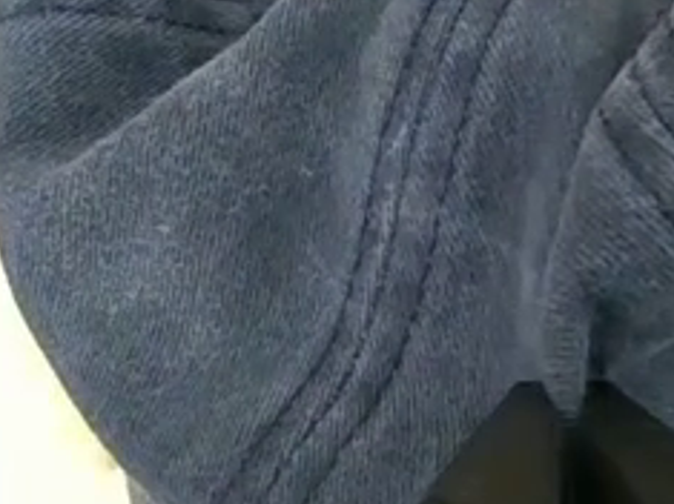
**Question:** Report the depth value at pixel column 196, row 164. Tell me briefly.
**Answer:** The camera is separated from pixel column 196, row 164 by 0.131 metres.

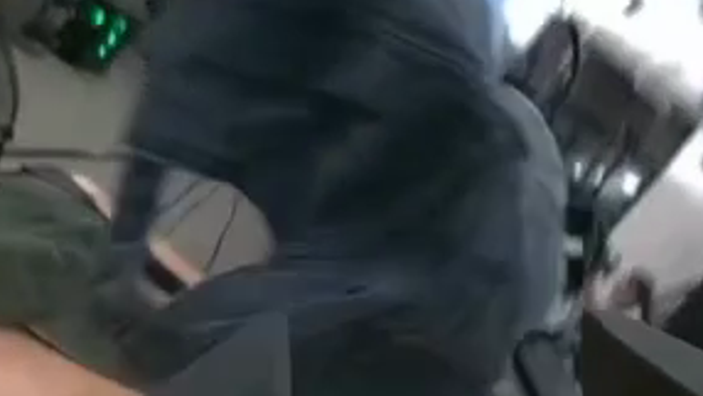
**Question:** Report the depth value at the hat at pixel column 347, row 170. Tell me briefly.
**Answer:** The camera is separated from the hat at pixel column 347, row 170 by 0.251 metres.

